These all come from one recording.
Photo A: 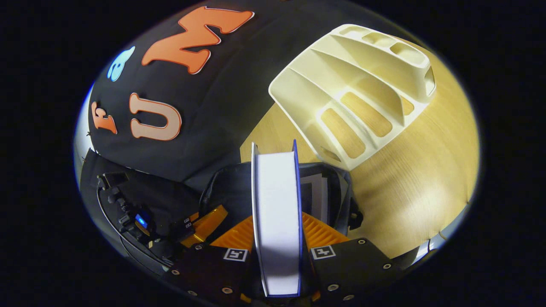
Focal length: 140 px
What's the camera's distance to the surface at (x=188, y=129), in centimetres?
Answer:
54.1 centimetres
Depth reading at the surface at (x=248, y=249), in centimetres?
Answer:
7.5 centimetres
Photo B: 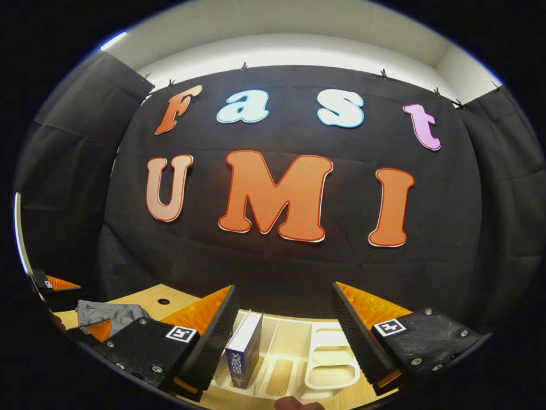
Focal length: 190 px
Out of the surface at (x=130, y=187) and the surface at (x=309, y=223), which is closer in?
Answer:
The surface at (x=309, y=223)
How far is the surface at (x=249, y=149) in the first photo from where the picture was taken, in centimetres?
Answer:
69.5 centimetres
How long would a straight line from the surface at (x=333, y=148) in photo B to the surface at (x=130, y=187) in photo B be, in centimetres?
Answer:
93.3 centimetres
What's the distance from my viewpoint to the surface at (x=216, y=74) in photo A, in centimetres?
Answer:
38.0 centimetres
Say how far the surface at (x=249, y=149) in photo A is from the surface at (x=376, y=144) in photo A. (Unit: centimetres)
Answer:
58.1 centimetres
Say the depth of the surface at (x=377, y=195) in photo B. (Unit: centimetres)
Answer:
51.6 centimetres
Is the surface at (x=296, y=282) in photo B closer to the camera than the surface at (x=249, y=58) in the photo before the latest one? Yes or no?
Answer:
No
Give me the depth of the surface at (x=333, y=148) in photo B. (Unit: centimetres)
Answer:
54.5 centimetres
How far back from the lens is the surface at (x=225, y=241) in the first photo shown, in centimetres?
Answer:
8.2 centimetres
